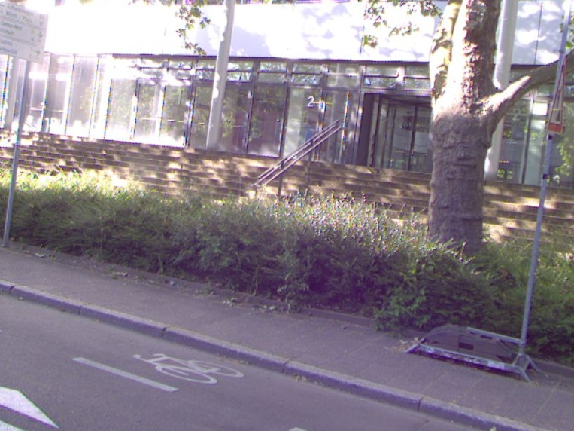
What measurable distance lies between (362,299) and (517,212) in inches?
289

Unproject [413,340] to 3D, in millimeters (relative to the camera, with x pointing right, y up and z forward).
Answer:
(1349, -1295, 8203)

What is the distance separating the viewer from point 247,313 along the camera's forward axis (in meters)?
8.65

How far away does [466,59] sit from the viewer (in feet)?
28.8

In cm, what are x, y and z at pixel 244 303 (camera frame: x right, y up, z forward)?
(-53, -103, 918)

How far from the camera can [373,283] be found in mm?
8708

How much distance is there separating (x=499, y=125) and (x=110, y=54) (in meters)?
21.0

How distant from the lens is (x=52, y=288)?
28.4 feet

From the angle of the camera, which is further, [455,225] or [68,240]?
[68,240]

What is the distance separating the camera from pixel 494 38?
348 inches

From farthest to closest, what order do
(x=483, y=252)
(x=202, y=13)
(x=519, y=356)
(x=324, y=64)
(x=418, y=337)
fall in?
(x=324, y=64) → (x=202, y=13) → (x=483, y=252) → (x=418, y=337) → (x=519, y=356)

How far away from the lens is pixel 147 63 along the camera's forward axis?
96.0 feet

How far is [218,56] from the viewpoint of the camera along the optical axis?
20.2 m

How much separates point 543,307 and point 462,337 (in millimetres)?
1065

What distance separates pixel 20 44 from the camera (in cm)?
1069

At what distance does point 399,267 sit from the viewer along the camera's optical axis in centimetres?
852

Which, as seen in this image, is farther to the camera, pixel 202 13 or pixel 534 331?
pixel 202 13

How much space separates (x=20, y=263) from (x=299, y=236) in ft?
13.1

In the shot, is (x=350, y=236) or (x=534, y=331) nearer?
(x=534, y=331)

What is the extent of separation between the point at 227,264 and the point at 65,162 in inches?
494

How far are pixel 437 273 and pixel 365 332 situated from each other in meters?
1.01

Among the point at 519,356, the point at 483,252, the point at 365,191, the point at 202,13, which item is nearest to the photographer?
the point at 519,356

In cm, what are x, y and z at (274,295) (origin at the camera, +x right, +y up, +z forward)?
(-17, -95, 927)
